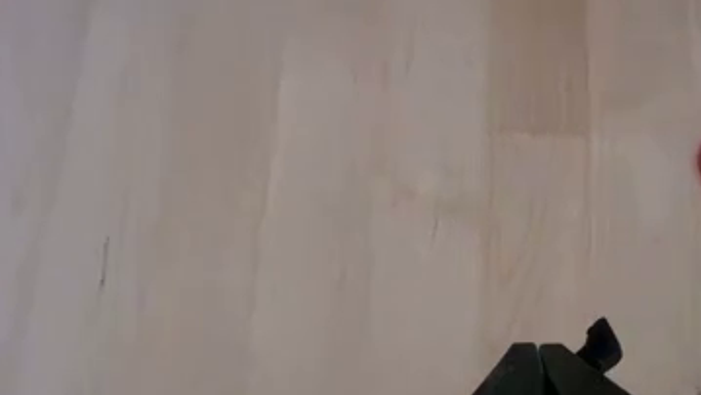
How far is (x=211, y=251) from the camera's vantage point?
0.282 meters

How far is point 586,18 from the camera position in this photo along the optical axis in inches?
11.52

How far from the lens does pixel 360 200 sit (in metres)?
0.279

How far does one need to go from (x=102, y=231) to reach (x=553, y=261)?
0.193 meters

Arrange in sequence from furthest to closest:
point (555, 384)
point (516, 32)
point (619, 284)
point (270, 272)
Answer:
point (516, 32) → point (270, 272) → point (619, 284) → point (555, 384)

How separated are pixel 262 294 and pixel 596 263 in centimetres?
14.2

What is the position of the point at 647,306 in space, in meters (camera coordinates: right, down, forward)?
(0.124, 0.045, 0.246)

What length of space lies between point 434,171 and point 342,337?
82mm

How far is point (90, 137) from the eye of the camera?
12.09 inches

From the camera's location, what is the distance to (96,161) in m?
0.303

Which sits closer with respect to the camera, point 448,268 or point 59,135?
point 448,268

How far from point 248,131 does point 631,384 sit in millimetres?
198

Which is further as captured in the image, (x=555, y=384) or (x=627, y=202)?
(x=627, y=202)

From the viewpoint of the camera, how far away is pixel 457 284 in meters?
0.261

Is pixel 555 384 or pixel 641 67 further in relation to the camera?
pixel 641 67

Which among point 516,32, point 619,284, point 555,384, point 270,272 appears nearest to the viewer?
point 555,384

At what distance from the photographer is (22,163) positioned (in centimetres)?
30.8

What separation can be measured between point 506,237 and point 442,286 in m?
0.035

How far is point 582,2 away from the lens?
296 mm

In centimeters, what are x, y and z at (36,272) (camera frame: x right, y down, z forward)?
(-13.1, 3.3, 29.0)

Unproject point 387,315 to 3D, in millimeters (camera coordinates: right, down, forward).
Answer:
(16, 49, 261)

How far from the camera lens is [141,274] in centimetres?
28.2

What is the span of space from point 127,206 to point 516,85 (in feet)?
0.589
